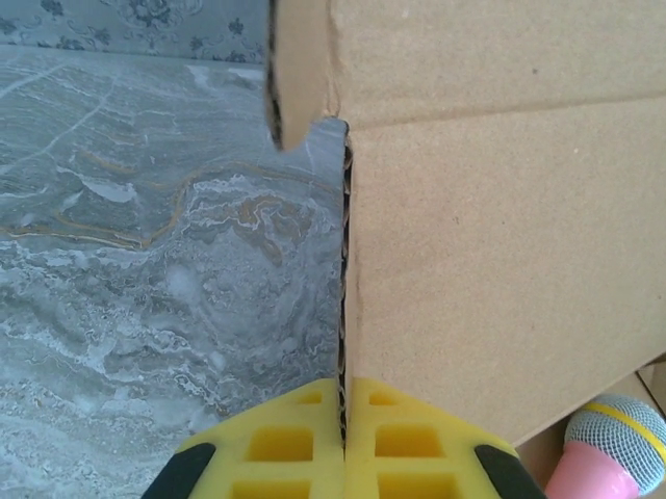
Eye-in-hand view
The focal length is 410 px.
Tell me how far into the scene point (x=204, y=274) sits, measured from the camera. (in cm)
It's roughly 23.4 centimeters from the lens.
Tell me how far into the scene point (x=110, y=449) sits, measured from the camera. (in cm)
It's roughly 18.4 centimeters from the lens.
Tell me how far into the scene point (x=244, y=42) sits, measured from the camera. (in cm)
It's roughly 31.8 centimeters from the lens.
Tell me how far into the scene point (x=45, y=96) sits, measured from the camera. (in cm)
It's roughly 24.4 centimeters from the lens.
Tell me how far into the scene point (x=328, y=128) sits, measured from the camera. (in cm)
It's roughly 31.7 centimeters from the lens.
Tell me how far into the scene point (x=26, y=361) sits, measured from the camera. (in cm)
It's roughly 18.6 centimeters from the lens.
